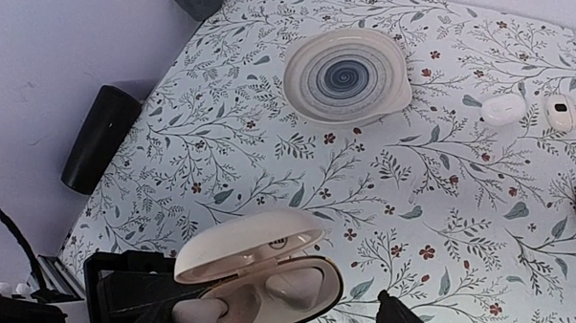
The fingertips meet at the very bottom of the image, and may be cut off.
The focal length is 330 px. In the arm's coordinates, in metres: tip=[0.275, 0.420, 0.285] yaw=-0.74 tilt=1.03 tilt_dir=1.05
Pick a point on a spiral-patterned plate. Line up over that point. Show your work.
Spiral-patterned plate: at (344, 75)
Going straight down, the gripper lands at: (284, 318)
Offset right in the picture: about 0.023 m
Offset up in the picture: about 0.332 m
Picture right, in the arm's axes = (cos(yaw), sin(yaw)) = (cos(-0.74), sin(-0.74)) = (0.738, -0.674)
Picture up, in the arm's axes = (-sin(yaw), cos(yaw)) = (0.674, 0.738)
Move = offset right * picture right + offset up * picture up = 0.023 * (0.738, -0.674) + 0.332 * (0.674, 0.738) = (0.241, 0.230) m
New position = tip + move = (0.275, 0.420) + (0.241, 0.230) = (0.516, 0.650) m
Distance to move = sqrt(0.241^2 + 0.230^2) = 0.333 m
Lined up before moving (within 0.02 m)? 0.333 >= 0.02, so no
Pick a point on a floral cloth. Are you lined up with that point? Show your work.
Floral cloth: at (445, 209)
Going straight down, the gripper lands at: (284, 318)
Offset right in the picture: about 0.110 m
Offset up in the picture: about 0.110 m
Picture right, in the arm's axes = (cos(yaw), sin(yaw)) = (cos(-0.74), sin(-0.74)) = (0.738, -0.674)
Picture up, in the arm's axes = (-sin(yaw), cos(yaw)) = (0.674, 0.738)
Move = offset right * picture right + offset up * picture up = 0.110 * (0.738, -0.674) + 0.110 * (0.674, 0.738) = (0.155, 0.007) m
New position = tip + move = (0.275, 0.420) + (0.155, 0.007) = (0.430, 0.427) m
Distance to move = sqrt(0.155^2 + 0.007^2) = 0.155 m
Lined up (within 0.02 m)? 0.155 >= 0.02, so no
